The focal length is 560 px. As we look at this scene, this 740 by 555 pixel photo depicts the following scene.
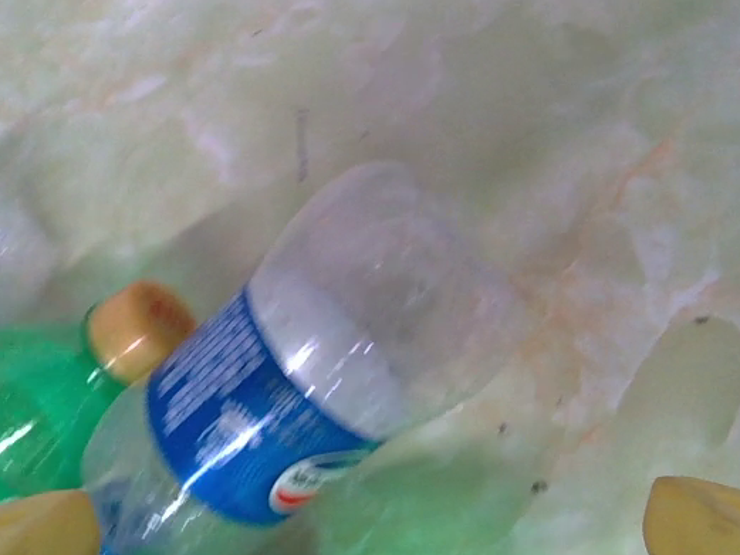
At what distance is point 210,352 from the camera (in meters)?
0.13

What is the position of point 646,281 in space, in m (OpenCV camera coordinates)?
(0.075, 0.001, 0.151)

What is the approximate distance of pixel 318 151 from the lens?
19.4cm

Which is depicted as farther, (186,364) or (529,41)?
(529,41)

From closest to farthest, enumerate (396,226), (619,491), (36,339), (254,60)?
(396,226) < (619,491) < (36,339) < (254,60)

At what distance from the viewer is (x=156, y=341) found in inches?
6.23

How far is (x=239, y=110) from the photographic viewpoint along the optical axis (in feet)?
0.69

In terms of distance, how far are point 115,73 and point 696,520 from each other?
0.829 feet

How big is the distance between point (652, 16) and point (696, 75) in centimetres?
2.2

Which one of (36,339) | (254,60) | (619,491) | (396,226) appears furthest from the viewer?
(254,60)

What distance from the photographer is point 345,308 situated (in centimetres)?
12.0

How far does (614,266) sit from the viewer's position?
155 millimetres

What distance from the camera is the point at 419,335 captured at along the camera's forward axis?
11.8 centimetres

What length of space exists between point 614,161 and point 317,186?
0.307ft

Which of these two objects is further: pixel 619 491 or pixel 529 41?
pixel 529 41

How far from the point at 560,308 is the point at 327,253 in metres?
0.07

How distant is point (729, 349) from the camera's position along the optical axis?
14.2cm

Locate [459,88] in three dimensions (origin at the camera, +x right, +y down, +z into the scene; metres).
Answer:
(0.028, -0.060, 0.178)

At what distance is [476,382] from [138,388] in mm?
90

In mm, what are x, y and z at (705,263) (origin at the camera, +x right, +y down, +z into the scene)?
(88, -4, 147)

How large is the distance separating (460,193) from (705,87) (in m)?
0.07

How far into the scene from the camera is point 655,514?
0.09 m

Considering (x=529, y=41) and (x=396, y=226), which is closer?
(x=396, y=226)
